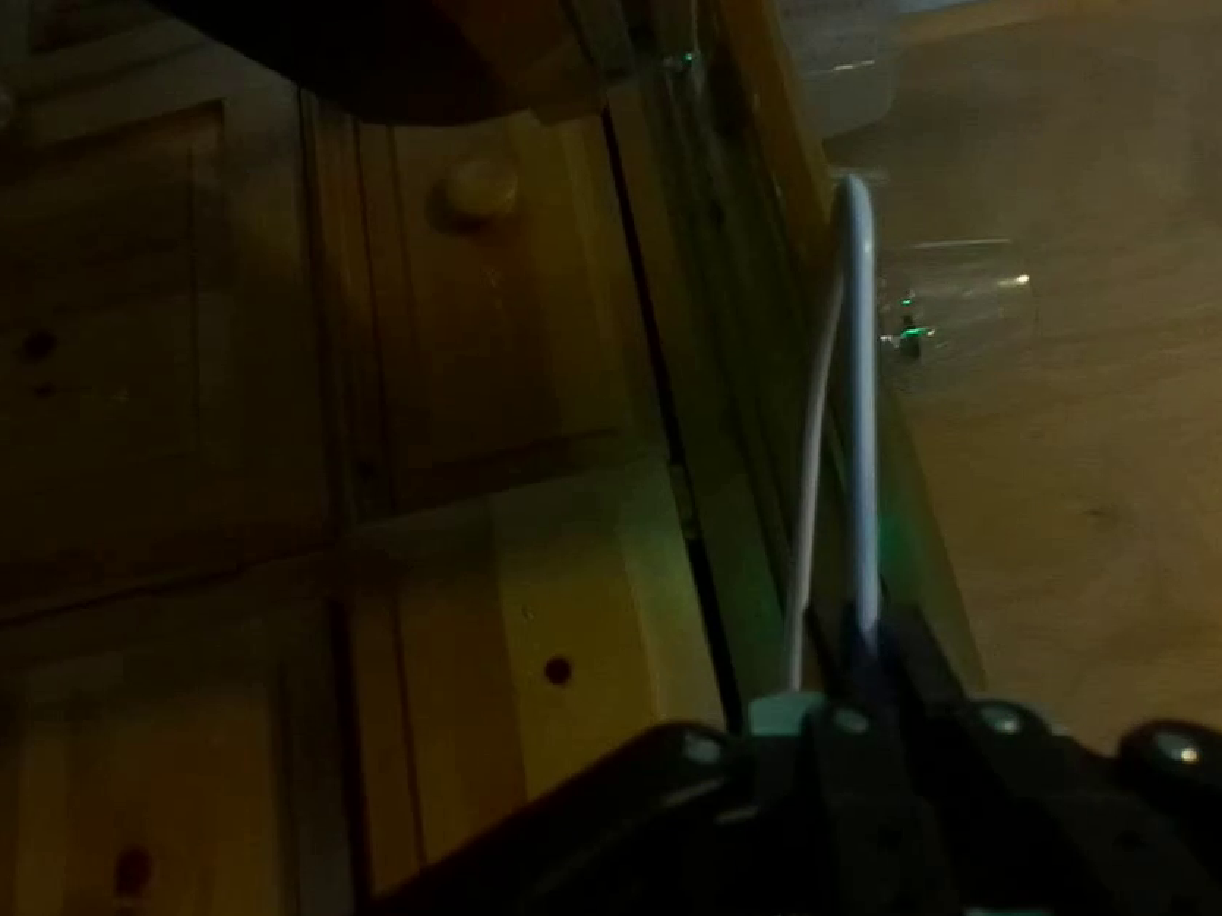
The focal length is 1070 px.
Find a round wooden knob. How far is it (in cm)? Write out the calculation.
Location: (480, 185)
Endpoints: (442, 190), (517, 190)
Span in pixels = 517 − 442 = 75 px
Actual span ≈ 4.4 cm
Distance = focal length × actual span / span in pixels = 1070 × 4.4 / 75 = 62.8 cm
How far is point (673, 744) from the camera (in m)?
0.119
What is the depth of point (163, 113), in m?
0.718
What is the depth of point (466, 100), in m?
0.392
